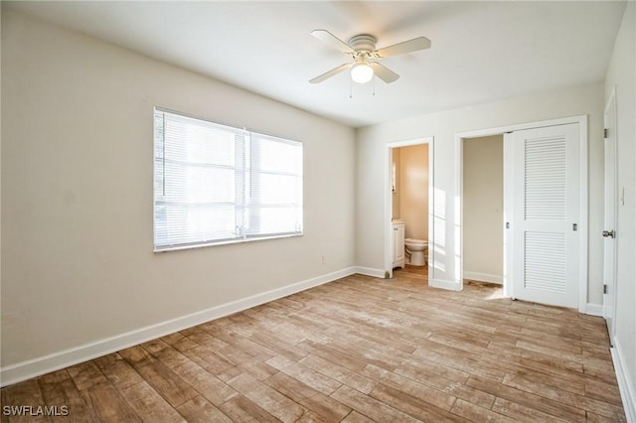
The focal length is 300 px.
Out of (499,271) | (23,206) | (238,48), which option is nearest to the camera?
(23,206)

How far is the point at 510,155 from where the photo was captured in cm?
396

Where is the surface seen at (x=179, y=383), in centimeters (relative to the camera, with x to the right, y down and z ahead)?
(-98, 122, 210)

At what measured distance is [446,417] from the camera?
1.74m

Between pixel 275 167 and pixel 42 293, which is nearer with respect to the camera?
pixel 42 293

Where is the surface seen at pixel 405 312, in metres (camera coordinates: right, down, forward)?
(1.03, 1.18, 3.46)

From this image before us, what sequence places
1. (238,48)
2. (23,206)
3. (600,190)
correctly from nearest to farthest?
(23,206) < (238,48) < (600,190)

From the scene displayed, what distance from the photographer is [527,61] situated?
113 inches

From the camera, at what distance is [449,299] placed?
395 centimetres

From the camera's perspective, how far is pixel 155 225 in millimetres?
2836

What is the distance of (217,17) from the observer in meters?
2.21

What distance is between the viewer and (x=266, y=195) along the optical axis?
3912mm

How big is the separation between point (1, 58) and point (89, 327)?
6.84ft

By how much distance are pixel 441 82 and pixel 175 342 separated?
386 cm

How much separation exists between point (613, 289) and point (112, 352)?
4.35 meters

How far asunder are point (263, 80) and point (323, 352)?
9.40 feet

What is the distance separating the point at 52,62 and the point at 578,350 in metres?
4.89

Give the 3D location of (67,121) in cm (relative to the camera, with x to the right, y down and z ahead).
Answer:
(-198, -71, 235)

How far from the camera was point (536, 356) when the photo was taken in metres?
2.44

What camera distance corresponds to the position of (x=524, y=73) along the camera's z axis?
3150mm

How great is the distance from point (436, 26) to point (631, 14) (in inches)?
46.4

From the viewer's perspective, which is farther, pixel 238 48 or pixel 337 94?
pixel 337 94

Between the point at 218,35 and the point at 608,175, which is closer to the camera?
the point at 218,35
